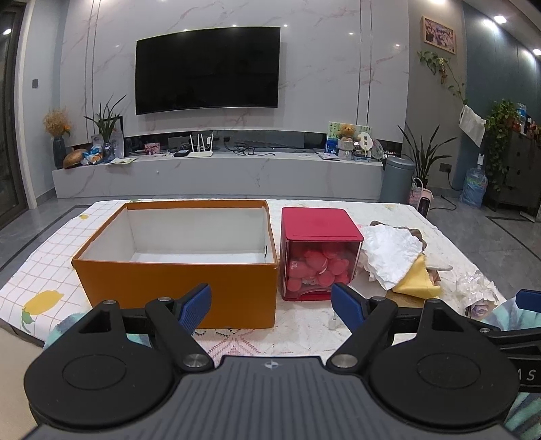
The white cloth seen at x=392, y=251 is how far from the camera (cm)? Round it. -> 42cm.
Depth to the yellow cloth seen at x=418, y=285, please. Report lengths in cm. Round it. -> 37cm.
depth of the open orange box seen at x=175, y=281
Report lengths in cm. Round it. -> 31cm.
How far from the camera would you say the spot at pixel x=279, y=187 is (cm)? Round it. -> 204cm.
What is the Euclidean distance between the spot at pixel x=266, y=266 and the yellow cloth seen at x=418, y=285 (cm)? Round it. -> 27cm.
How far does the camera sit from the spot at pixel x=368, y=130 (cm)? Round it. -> 208cm.
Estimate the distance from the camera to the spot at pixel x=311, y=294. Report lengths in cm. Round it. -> 42cm.
